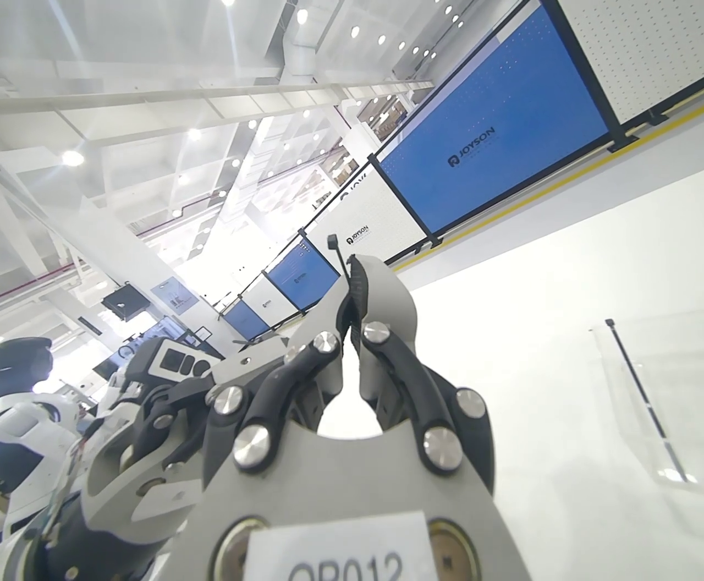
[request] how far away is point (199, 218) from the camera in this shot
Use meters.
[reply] Around 7.470 meters.
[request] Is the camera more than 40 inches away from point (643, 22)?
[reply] yes
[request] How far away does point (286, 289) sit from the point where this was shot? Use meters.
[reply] Its depth is about 3.849 meters.
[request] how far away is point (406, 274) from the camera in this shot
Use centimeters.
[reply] 253.4 centimeters from the camera.
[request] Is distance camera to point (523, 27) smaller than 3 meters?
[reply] yes
